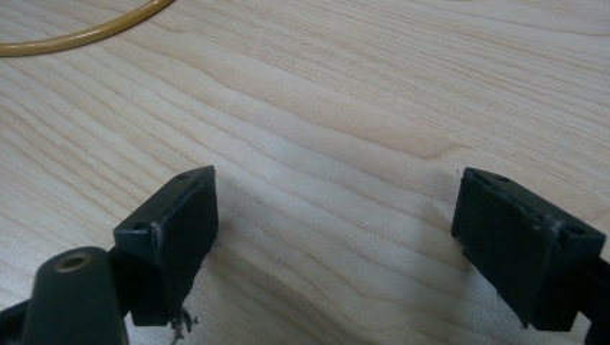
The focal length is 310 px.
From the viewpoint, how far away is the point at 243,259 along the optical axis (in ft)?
0.320

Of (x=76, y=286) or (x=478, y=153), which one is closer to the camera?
(x=76, y=286)

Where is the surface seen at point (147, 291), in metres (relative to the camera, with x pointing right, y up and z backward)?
(-0.031, -0.023, -0.061)

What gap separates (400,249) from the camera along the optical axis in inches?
3.90

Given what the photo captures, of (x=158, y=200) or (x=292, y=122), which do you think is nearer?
(x=158, y=200)

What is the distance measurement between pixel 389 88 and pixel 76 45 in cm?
14.0

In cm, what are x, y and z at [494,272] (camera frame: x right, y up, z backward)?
(4.6, -2.4, -7.5)

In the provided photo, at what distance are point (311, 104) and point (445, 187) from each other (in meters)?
0.059

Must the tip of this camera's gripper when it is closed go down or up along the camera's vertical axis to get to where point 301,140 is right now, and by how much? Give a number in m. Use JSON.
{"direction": "up", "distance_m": 0.021}

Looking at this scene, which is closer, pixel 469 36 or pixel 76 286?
pixel 76 286

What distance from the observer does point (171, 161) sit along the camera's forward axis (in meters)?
0.114

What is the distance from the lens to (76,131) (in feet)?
0.393

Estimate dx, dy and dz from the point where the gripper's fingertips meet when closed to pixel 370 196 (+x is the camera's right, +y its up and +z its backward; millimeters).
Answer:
(14, 0, 5)

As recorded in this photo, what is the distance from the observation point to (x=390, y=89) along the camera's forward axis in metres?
0.129

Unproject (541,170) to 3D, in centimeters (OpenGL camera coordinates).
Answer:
(8.5, 0.1, -11.1)

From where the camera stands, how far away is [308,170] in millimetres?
112

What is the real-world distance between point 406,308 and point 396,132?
0.203 feet

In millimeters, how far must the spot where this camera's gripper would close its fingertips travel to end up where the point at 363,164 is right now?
17

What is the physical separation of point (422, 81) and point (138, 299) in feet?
0.411

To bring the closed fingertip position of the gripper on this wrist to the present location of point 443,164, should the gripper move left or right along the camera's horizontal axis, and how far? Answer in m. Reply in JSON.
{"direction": "right", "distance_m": 0.042}

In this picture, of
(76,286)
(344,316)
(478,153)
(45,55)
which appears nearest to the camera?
(76,286)

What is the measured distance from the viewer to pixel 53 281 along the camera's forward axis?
2.03 inches

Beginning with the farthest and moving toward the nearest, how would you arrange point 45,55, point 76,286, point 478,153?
point 45,55 → point 478,153 → point 76,286

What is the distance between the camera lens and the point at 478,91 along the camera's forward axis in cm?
12.8

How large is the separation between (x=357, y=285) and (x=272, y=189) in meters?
0.042

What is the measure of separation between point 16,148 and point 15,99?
0.085 feet

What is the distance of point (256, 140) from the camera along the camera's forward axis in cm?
11.8
